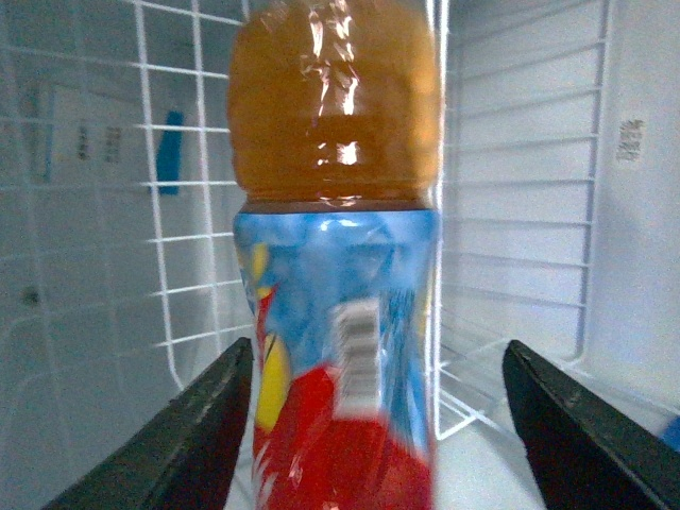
Looking through the camera, the surface at (125, 485) is about 6cm away.
The z-distance from the camera to the surface at (638, 455) is 7cm.
The surface at (596, 126) and the surface at (638, 455) are 32cm apart.
Out of the surface at (583, 287) and the surface at (98, 471), the one further from the camera is the surface at (583, 287).
Relative to the camera, the surface at (540, 19) sits at a depth of 34cm.
In this image, the depth of the surface at (596, 126) is roughly 32cm.
The surface at (574, 268) is at a depth of 35cm.
